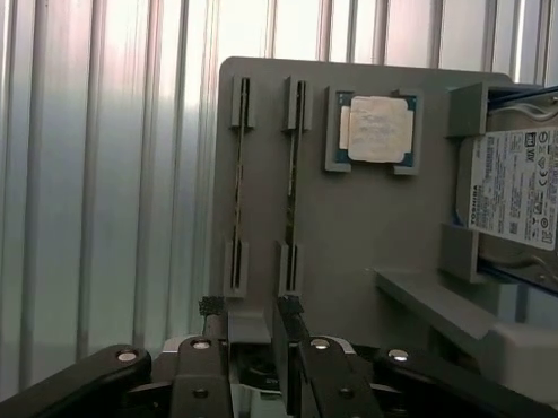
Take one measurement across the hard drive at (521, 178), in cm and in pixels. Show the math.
Actual size ~ 10.7 cm
Edge pixels: (521, 93), (521, 280)
Size in the image = 280 - 93 = 187 px
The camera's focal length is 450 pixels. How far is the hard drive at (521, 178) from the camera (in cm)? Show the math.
Distance from the camera = focal length * actual size / size in the image = 450 * 10.7 / 187 = 25.7 cm
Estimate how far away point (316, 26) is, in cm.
31.5
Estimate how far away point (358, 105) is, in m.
0.294
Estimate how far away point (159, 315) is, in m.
0.315
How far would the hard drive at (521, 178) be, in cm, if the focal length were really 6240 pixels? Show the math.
Distance from the camera = focal length * actual size / size in the image = 6240 * 10.7 / 187 = 357.0 cm
